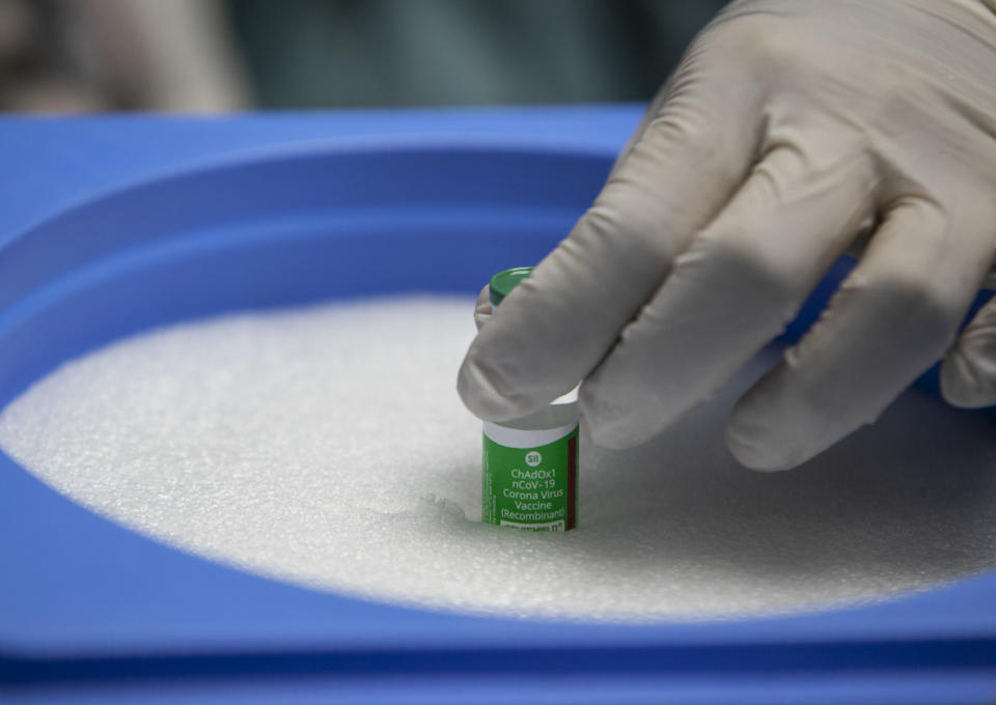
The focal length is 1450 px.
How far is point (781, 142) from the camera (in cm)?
25.5
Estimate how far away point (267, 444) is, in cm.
30.6
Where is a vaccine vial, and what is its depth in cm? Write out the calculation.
Location: (531, 455)
Endpoints: (515, 269), (537, 530)
Apparent size = √((537 − 515)² + (530 − 269)²) = 262 px
True size ≈ 4.9 cm
Distance from the camera = focal length × true size ÷ apparent size = 1450 × 4.9 ÷ 262 = 27.1 cm
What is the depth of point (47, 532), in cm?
23.8
